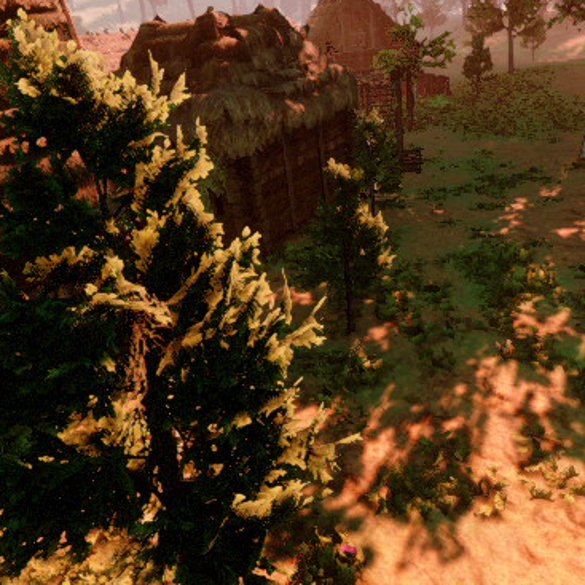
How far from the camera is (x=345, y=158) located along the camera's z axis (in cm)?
1789

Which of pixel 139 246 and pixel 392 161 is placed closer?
pixel 139 246

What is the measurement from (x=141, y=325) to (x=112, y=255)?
74 cm

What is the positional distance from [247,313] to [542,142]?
68.0 feet

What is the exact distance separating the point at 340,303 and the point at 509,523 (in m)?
5.97

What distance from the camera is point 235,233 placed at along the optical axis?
14.9 meters

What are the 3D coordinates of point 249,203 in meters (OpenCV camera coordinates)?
(-1.17, -2.54, 13.98)

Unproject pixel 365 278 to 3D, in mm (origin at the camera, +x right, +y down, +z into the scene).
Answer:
(1466, -338, 10064)

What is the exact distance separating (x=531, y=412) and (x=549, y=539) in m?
2.25

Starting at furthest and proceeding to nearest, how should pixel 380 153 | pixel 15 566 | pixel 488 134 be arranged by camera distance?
pixel 488 134 > pixel 380 153 > pixel 15 566

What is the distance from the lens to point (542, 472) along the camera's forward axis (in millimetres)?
7402

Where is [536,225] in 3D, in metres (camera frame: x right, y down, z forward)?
(7.21, -2.03, 14.69)

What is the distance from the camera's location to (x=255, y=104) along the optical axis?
1276 centimetres

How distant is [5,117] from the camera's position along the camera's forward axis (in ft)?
10.3

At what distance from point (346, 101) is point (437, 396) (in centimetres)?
1060

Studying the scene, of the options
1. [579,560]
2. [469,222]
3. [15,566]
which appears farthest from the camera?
[469,222]

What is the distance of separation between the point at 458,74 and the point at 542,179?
25.2 metres

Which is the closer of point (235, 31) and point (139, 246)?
point (139, 246)

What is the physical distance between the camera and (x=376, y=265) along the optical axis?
9.79m

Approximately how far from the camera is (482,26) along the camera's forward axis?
137 feet

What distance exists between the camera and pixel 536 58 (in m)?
41.9

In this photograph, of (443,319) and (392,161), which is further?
(392,161)

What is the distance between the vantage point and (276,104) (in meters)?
13.5
